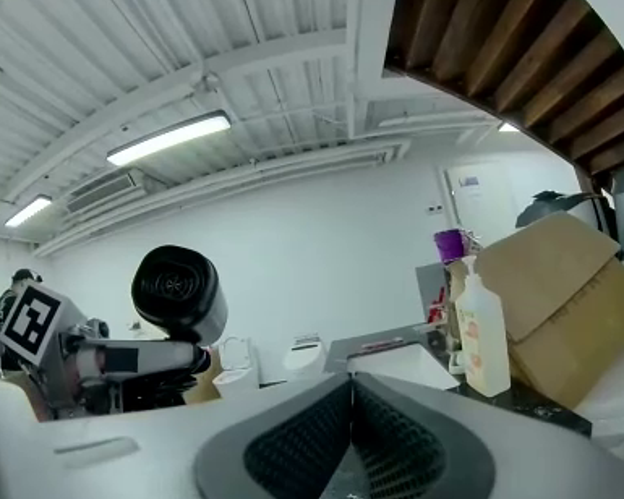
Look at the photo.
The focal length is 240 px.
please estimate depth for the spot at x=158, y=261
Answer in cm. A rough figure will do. 20cm, roughly.
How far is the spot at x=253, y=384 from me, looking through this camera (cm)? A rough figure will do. Its depth is about 264cm.
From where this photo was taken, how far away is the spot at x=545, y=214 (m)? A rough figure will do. I'd say 1.09m.
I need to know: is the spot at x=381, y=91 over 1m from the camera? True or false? True
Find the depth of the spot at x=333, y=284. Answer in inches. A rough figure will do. Roughly 116in.
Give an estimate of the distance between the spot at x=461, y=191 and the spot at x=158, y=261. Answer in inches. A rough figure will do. Best guess: 139in.
